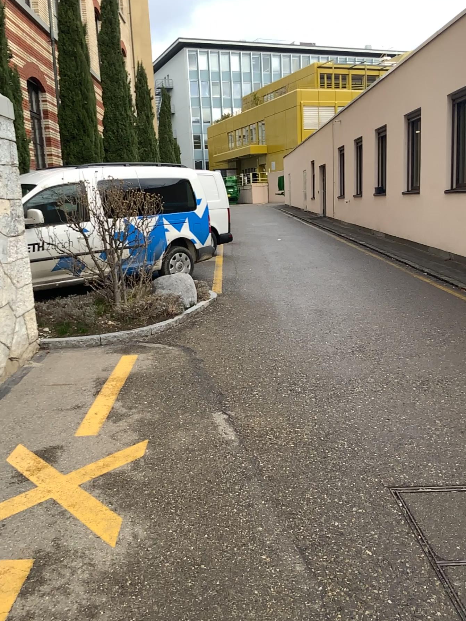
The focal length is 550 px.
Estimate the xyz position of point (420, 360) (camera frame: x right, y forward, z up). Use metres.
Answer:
(1.63, 4.84, -0.43)

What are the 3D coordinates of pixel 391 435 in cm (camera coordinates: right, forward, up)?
(97, 342, -77)

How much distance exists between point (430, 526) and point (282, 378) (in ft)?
6.50

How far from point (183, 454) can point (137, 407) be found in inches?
31.0

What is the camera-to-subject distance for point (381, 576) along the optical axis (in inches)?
87.3

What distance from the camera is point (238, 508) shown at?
269cm

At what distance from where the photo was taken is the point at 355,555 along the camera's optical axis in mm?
2335

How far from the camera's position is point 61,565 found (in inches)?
90.3

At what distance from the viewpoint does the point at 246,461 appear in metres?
3.14

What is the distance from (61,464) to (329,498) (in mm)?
1486

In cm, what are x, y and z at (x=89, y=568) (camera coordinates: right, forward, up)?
(-58, 228, -105)

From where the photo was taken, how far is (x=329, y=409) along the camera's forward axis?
3804mm

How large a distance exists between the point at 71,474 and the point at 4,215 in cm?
262

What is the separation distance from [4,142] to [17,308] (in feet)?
4.59

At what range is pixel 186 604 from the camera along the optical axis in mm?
2090

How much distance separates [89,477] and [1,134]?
121 inches

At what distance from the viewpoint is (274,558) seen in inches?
91.4

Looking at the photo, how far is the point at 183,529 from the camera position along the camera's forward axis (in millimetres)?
2528
